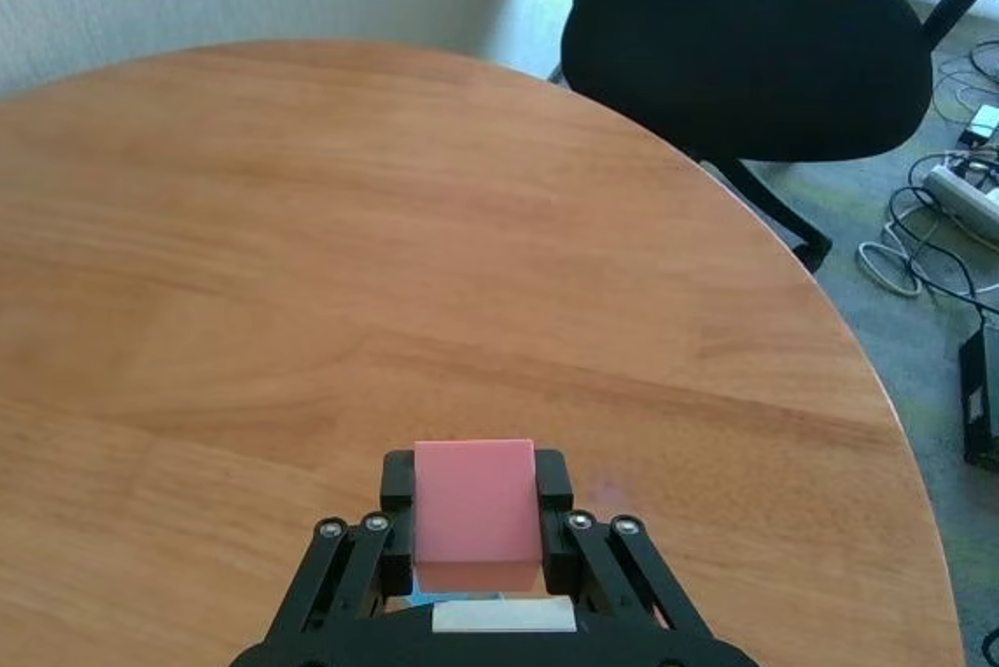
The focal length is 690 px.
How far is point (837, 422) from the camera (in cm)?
29.2
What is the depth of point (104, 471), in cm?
28.5
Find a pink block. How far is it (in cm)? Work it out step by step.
Pixel: (476, 485)
Endpoints: (415, 515), (537, 515)
Size in pixels = 537 − 415 = 122 px
Physical size ≈ 2.9 cm
Depth = focal length × physical size / size in pixels = 690 × 2.9 / 122 = 16.4 cm
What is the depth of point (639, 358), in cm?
31.5
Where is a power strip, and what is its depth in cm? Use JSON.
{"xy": [973, 205], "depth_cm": 141.4}
